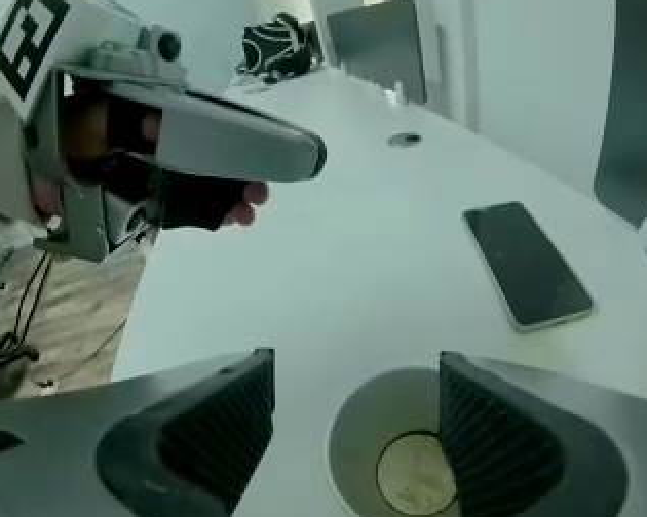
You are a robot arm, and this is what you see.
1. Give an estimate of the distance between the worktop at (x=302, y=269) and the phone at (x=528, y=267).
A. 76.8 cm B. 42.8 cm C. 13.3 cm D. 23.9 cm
D.
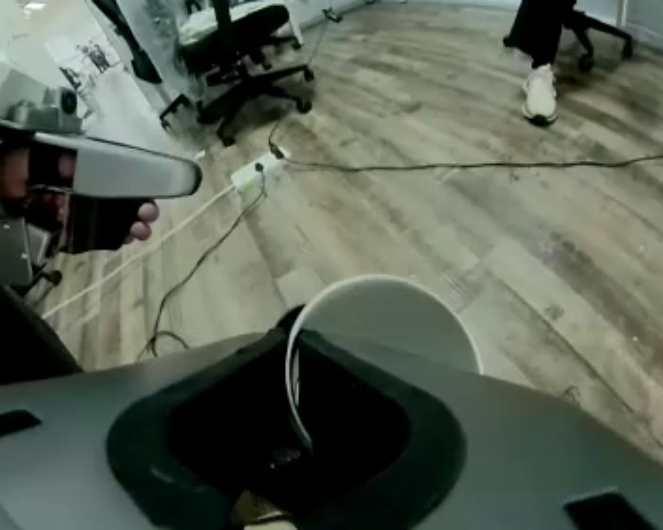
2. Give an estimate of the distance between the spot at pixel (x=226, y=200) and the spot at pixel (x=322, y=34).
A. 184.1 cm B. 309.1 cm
A.
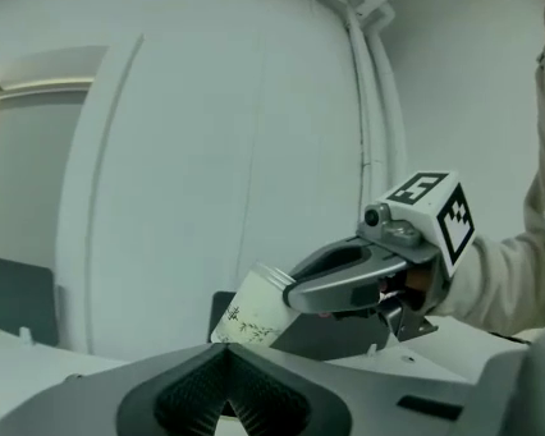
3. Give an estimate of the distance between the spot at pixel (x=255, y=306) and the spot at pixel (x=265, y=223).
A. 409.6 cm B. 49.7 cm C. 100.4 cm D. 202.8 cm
B.
